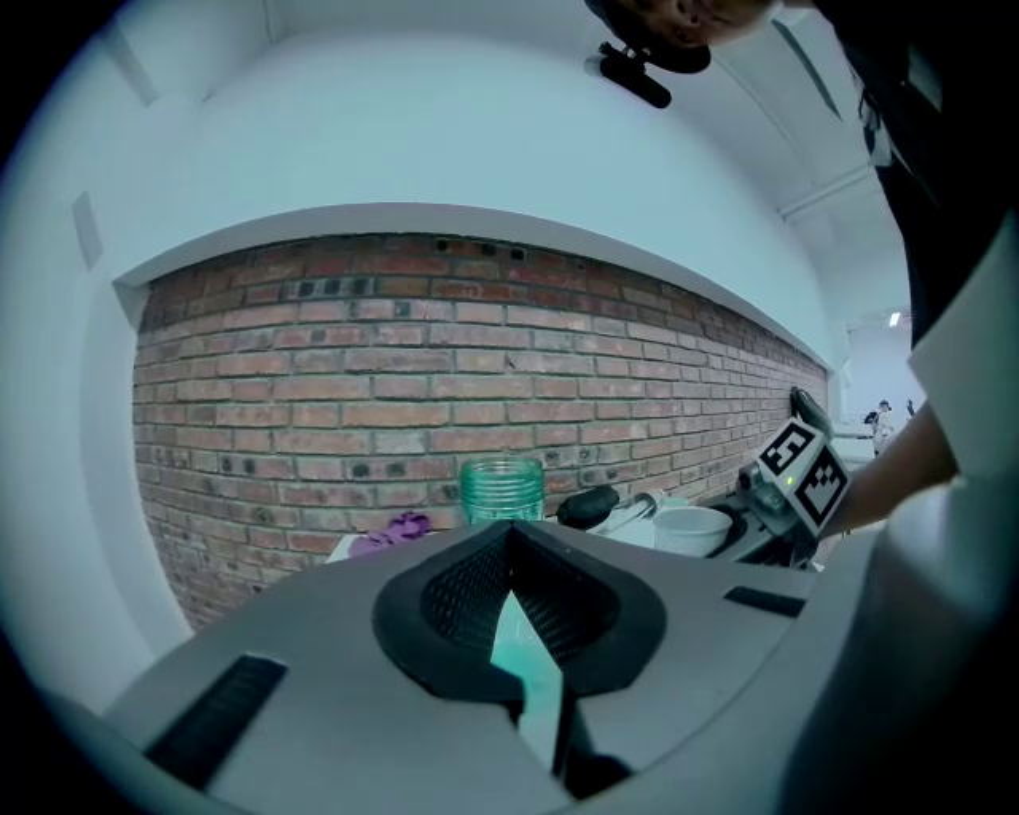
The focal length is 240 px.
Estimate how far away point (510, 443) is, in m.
0.546
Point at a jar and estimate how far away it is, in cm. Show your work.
Position in the image: (497, 487)
Endpoints: (462, 491), (543, 487)
Size in the image = sqrt((543 - 462)^2 + (491 - 487)^2) = 81 px
Real size ≈ 5.7 cm
Depth = focal length * real size / size in the image = 240 * 5.7 / 81 = 16.9 cm
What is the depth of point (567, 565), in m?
0.067
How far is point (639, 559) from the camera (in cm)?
6.3
